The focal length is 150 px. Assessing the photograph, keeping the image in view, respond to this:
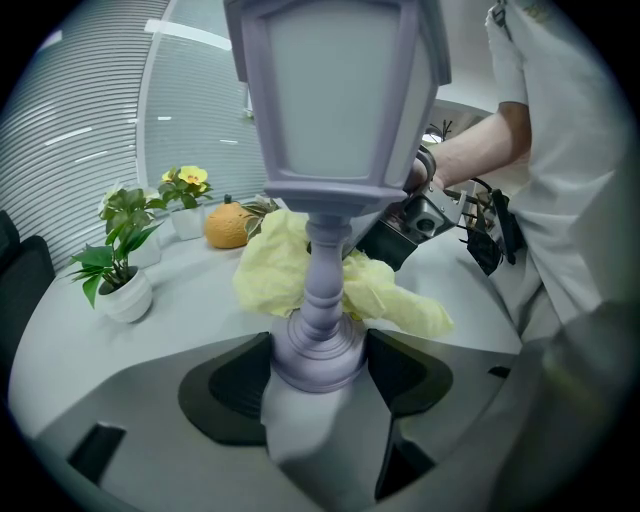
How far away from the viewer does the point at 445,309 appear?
5.51 inches

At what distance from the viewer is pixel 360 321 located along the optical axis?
0.117 meters

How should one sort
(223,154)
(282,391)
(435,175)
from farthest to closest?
(223,154) > (435,175) > (282,391)

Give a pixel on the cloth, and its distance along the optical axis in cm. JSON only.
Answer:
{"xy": [271, 271], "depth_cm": 9.4}

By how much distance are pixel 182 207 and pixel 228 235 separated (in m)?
0.148

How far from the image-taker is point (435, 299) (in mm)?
156

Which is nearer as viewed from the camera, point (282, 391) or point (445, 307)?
point (282, 391)

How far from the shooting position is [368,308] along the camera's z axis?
0.087 meters

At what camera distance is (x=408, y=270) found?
0.213 meters

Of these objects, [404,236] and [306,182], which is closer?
[306,182]

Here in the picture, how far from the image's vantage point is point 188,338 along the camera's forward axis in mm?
97

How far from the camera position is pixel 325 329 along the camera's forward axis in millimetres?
75

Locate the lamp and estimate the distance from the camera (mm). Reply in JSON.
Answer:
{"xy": [325, 301], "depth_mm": 68}

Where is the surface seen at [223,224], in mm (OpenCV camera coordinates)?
(-160, -54, 222)

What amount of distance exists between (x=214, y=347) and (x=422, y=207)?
18.0 cm

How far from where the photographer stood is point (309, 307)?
2.83 inches

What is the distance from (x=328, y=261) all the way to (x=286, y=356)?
0.075m

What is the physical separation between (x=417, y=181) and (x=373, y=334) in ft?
0.477

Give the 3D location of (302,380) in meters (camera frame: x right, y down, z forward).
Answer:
(-0.010, 0.074, 0.075)
